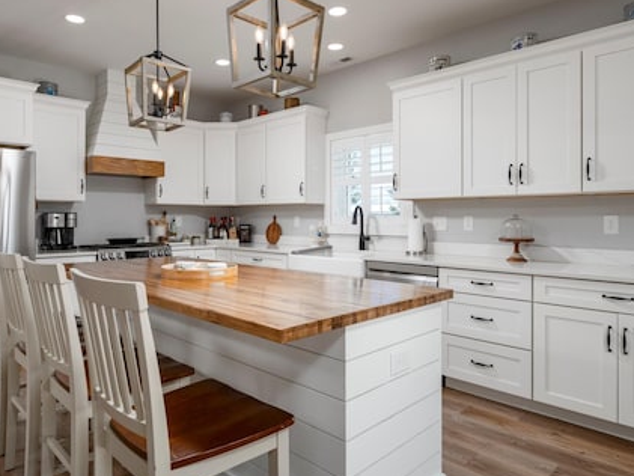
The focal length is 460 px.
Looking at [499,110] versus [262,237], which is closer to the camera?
[499,110]

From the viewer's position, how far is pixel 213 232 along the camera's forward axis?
5753 millimetres

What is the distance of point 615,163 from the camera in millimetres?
2931

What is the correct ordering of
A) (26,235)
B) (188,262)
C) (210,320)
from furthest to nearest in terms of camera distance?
(26,235)
(188,262)
(210,320)

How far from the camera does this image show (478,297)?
3.20 metres

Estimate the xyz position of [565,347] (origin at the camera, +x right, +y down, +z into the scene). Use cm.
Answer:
(144, 63, 287)

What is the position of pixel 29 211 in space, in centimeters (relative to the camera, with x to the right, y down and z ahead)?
(-242, -22, 371)

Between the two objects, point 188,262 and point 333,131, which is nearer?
point 188,262

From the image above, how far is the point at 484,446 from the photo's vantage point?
8.59 ft

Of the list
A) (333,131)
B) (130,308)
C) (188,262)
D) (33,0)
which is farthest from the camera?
(333,131)

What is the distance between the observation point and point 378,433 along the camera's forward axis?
1.65 metres

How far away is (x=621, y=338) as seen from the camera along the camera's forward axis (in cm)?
267

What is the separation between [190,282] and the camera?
203cm

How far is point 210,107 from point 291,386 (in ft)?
16.3

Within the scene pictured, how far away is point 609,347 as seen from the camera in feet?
8.92

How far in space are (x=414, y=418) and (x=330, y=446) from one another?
439 mm

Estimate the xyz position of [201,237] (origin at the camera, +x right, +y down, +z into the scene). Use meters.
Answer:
(-1.43, -0.01, 5.58)

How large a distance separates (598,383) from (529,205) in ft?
4.28

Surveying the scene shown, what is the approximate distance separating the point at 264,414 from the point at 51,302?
84 cm

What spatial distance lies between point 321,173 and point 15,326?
3.40 meters

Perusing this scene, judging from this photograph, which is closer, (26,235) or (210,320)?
(210,320)

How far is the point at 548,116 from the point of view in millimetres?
3155

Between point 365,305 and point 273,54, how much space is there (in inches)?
37.9
